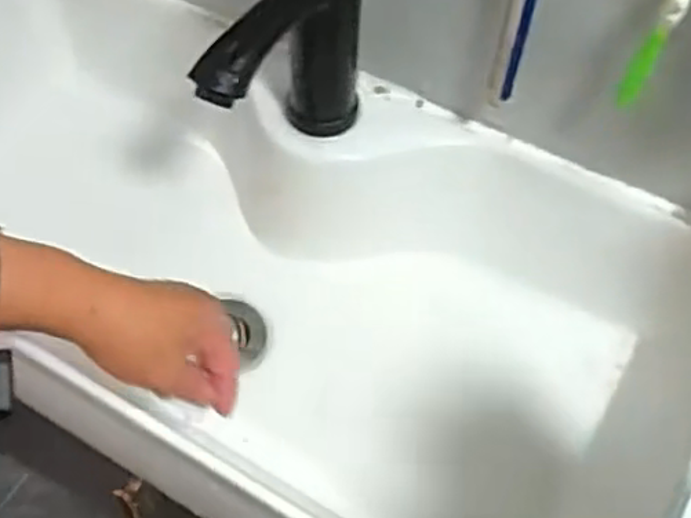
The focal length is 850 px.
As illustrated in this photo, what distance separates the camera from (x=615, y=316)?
0.61 m

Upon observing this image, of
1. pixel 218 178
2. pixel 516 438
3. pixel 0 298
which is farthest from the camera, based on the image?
pixel 218 178

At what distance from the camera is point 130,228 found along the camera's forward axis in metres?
0.73

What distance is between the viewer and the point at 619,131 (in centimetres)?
53.9

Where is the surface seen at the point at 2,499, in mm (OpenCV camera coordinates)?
(-495, 347, 1166)

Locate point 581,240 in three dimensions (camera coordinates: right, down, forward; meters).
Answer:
(0.158, -0.012, 0.597)

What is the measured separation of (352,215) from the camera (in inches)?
24.69

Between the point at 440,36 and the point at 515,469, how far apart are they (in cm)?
28.6

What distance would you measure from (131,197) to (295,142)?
206 millimetres

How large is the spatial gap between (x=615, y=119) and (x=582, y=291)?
136 millimetres

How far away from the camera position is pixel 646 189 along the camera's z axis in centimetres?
56.3

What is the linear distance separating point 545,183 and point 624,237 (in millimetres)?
62

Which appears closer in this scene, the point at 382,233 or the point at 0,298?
the point at 0,298

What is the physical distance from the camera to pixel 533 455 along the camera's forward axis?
0.57 m

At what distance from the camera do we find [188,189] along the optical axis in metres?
0.71

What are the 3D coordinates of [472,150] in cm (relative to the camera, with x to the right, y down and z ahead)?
(8.4, -7.3, 59.0)

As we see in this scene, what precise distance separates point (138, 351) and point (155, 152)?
0.997 feet

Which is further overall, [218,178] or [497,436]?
[218,178]

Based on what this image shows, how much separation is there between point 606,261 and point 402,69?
7.50 inches

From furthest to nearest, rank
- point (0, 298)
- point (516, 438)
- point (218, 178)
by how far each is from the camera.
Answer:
1. point (218, 178)
2. point (516, 438)
3. point (0, 298)

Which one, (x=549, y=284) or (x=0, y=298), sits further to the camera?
(x=549, y=284)

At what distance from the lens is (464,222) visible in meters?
0.62

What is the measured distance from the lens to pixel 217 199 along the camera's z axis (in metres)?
0.70
